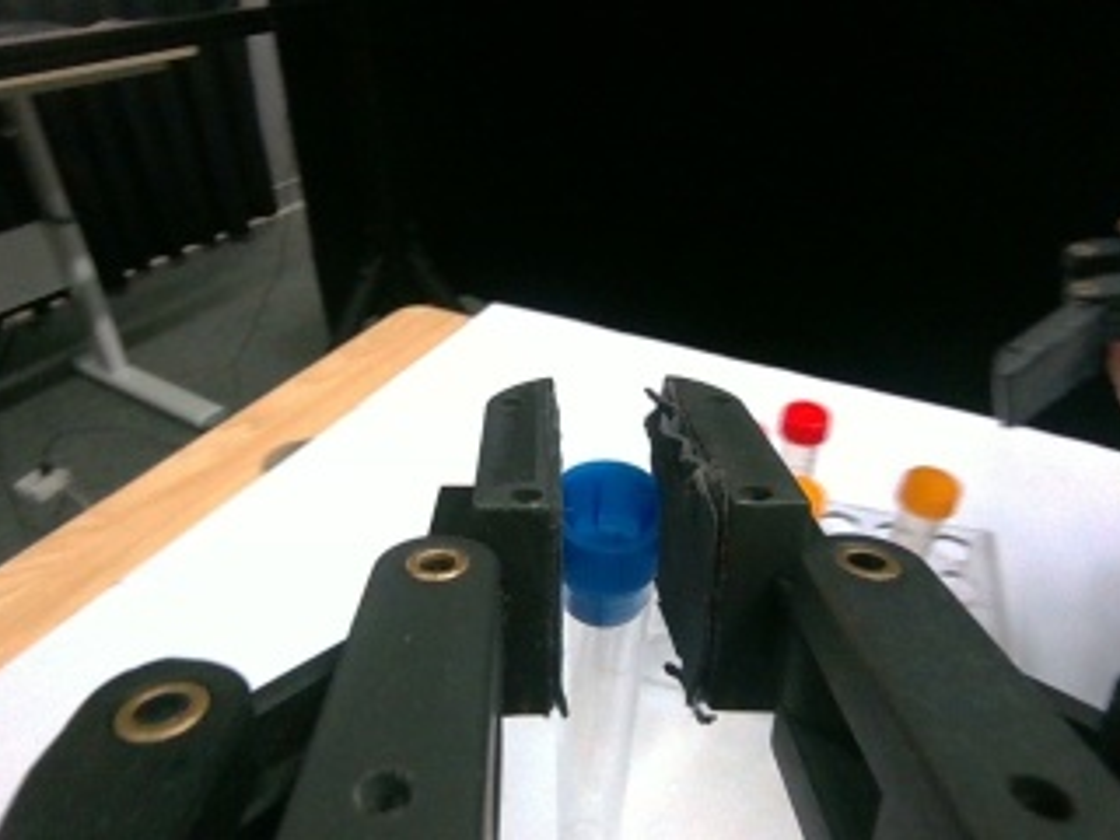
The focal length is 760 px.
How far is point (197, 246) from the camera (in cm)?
239.8
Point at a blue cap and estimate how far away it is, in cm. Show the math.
Pixel: (610, 495)
Edge pixels: (610, 463), (610, 624)
Apparent span = 624 - 463 = 161 px
Physical span ≈ 2.0 cm
Depth = focal length · physical span / apparent span = 760 · 2.0 / 161 = 9.4 cm
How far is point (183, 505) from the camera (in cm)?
50.3
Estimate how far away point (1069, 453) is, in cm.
50.1
